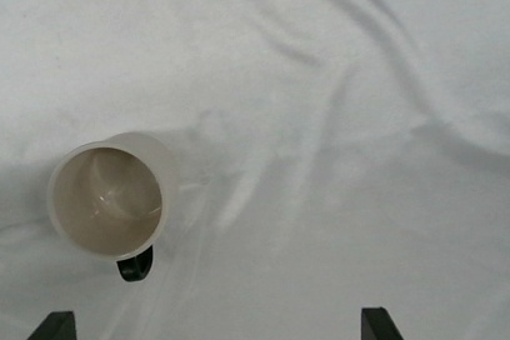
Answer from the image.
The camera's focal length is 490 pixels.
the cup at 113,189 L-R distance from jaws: left by 117 mm
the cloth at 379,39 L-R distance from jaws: right by 126 mm
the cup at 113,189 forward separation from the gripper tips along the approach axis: 287 mm
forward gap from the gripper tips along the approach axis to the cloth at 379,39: 282 mm
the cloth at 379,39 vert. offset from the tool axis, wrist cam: up by 118 mm
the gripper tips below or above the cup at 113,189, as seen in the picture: below
